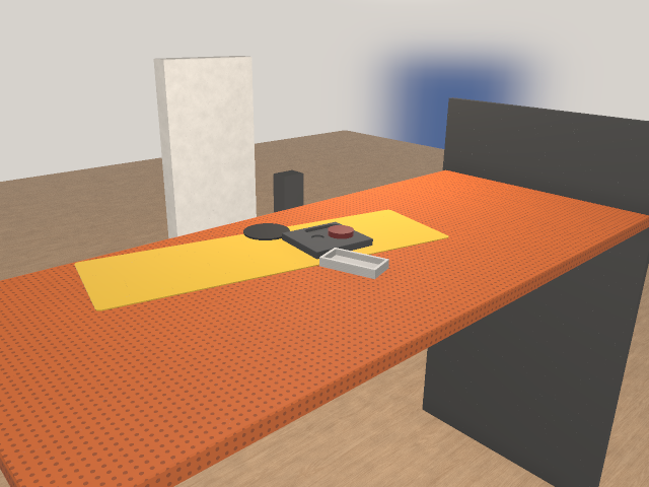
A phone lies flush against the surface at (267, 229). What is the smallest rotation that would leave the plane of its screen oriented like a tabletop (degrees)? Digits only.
0

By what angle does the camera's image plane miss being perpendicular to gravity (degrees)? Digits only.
69

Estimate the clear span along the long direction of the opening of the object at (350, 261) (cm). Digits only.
10.0

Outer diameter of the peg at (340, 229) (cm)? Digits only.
5.2

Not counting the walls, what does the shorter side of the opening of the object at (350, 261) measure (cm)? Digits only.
4.7

